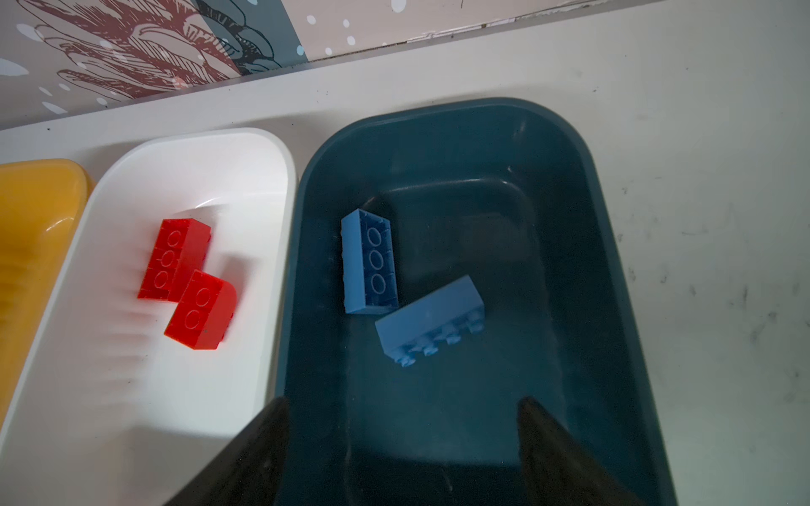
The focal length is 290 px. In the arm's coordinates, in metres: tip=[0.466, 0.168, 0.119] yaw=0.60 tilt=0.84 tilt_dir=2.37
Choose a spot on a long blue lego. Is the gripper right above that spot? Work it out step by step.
Long blue lego: pixel (448, 311)
Where the gripper would land: (433, 385)
Error right in the image ≈ 0.014 m
Error up in the image ≈ 0.040 m
Image right, in the arm's axes = (cos(yaw), sin(yaw)) = (cos(0.60), sin(0.60)) = (0.825, 0.565)
Image up, in the arm's axes = (-sin(yaw), cos(yaw)) = (-0.565, 0.825)
Move = error right × image right + error up × image up = 0.014 × (0.825, 0.565) + 0.040 × (-0.565, 0.825) = (-0.011, 0.041) m
Goal = tip + move = (0.466, 0.168) + (-0.011, 0.041) = (0.455, 0.209) m
Length of the move = √((-0.011)² + 0.041²) = 0.042 m
Lined up (within 0.02 m)? 0.042 ≥ 0.02, so no
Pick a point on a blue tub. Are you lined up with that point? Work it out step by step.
Blue tub: pixel (476, 174)
Where the gripper would land: (433, 385)
Error right in the image ≈ 0.040 m
Error up in the image ≈ 0.136 m
Image right, in the arm's axes = (cos(yaw), sin(yaw)) = (cos(0.60), sin(0.60)) = (0.825, 0.565)
Image up, in the arm's axes = (-sin(yaw), cos(yaw)) = (-0.565, 0.825)
Move = error right × image right + error up × image up = 0.040 × (0.825, 0.565) + 0.136 × (-0.565, 0.825) = (-0.044, 0.135) m
Goal = tip + move = (0.466, 0.168) + (-0.044, 0.135) = (0.422, 0.303) m
Length of the move = √((-0.044)² + 0.135²) = 0.142 m
Lined up (within 0.02 m)? 0.142 ≥ 0.02, so no
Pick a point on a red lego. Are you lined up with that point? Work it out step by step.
Red lego: pixel (184, 236)
Where the gripper would land: (433, 385)
Error right in the image ≈ -0.195 m
Error up in the image ≈ 0.104 m
Image right, in the arm's axes = (cos(yaw), sin(yaw)) = (cos(0.60), sin(0.60)) = (0.825, 0.565)
Image up, in the arm's axes = (-sin(yaw), cos(yaw)) = (-0.565, 0.825)
Move = error right × image right + error up × image up = -0.195 × (0.825, 0.565) + 0.104 × (-0.565, 0.825) = (-0.220, -0.024) m
Goal = tip + move = (0.466, 0.168) + (-0.220, -0.024) = (0.246, 0.144) m
Length of the move = √((-0.220)² + (-0.024)²) = 0.221 m
Lined up (within 0.02 m)? 0.221 ≥ 0.02, so no
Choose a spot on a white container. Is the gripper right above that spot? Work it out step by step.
White container: pixel (128, 408)
Where the gripper would land: (433, 385)
Error right in the image ≈ -0.230 m
Error up in the image ≈ -0.016 m
Image right, in the arm's axes = (cos(yaw), sin(yaw)) = (cos(0.60), sin(0.60)) = (0.825, 0.565)
Image up, in the arm's axes = (-sin(yaw), cos(yaw)) = (-0.565, 0.825)
Move = error right × image right + error up × image up = -0.230 × (0.825, 0.565) + (-0.016) × (-0.565, 0.825) = (-0.181, -0.143) m
Goal = tip + move = (0.466, 0.168) + (-0.181, -0.143) = (0.285, 0.025) m
Length of the move = √((-0.181)² + (-0.143)²) = 0.231 m
Lined up (within 0.02 m)? 0.231 ≥ 0.02, so no
